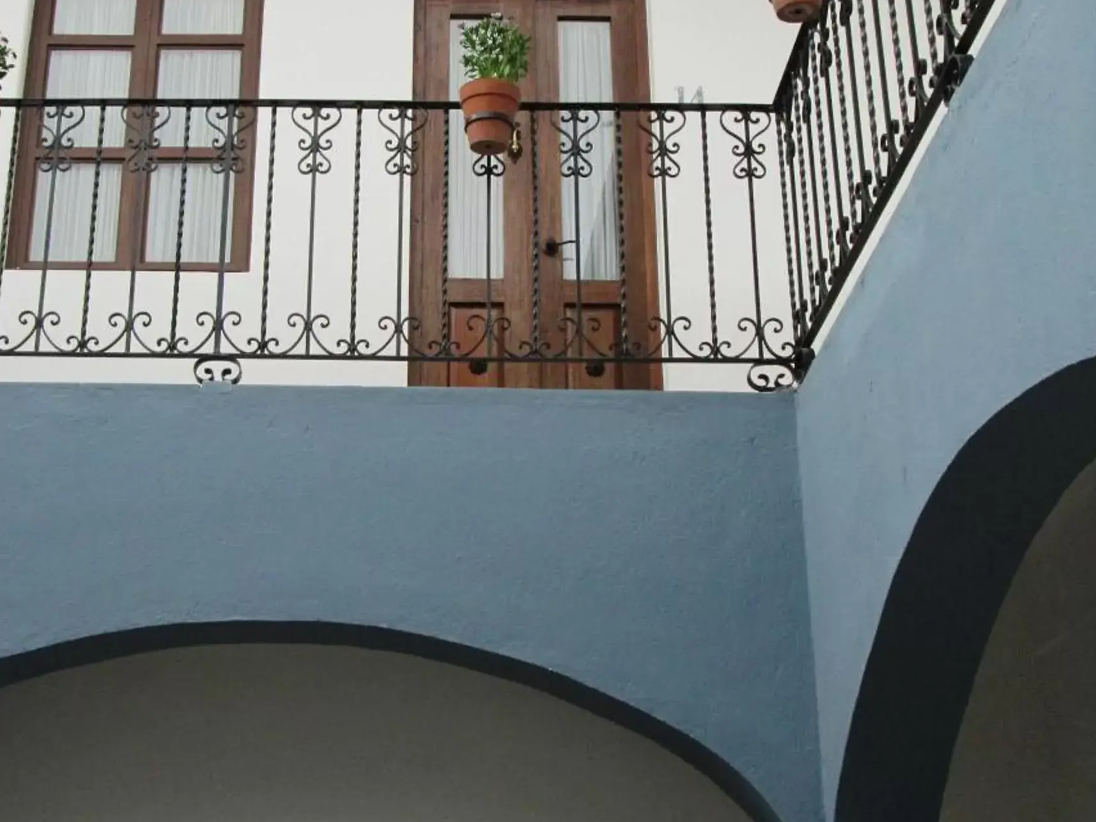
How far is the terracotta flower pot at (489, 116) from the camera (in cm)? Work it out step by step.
Endpoints: (489, 77), (489, 155)
Actual size ~ 25.3 cm
Size in pixels = 155 - 77 = 78 px
Focal length ~ 1870 px
Distance from the camera = focal length * actual size / size in pixels = 1870 * 25.3 / 78 = 606.6 cm
